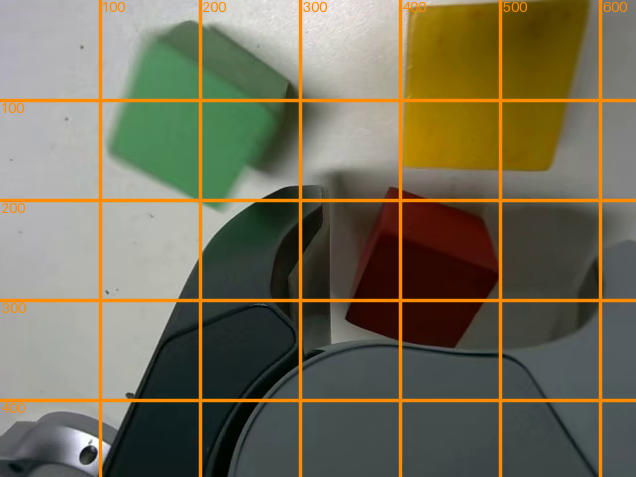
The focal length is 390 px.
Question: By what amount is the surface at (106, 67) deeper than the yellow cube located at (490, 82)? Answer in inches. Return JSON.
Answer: {"estimate_in": 1.9}

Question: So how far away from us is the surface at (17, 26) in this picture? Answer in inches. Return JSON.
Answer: {"estimate_in": 6.1}

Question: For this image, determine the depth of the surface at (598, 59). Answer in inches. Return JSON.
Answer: {"estimate_in": 4.7}

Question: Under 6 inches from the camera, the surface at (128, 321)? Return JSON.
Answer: {"estimate": false}

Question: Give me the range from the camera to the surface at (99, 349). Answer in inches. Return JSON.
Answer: {"estimate_in": 9.7}

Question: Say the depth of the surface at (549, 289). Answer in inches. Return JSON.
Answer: {"estimate_in": 6.3}

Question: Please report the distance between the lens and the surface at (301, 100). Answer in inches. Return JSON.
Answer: {"estimate_in": 5.7}

